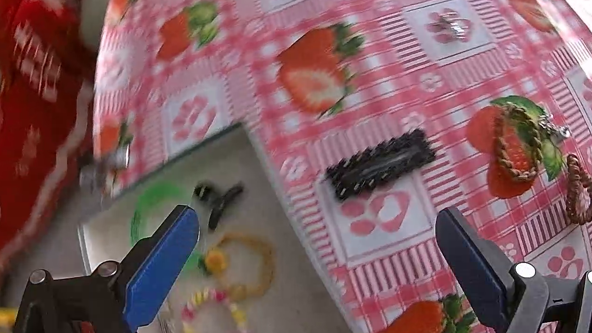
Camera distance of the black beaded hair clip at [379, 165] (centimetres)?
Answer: The black beaded hair clip at [379, 165] sits 20.1 centimetres from the camera.
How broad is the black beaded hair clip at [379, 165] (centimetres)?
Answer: A gripper closing on the black beaded hair clip at [379, 165] needs an opening of about 2.7 centimetres.
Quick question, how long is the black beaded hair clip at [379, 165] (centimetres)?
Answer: Judging from the image, the black beaded hair clip at [379, 165] is about 7.7 centimetres long.
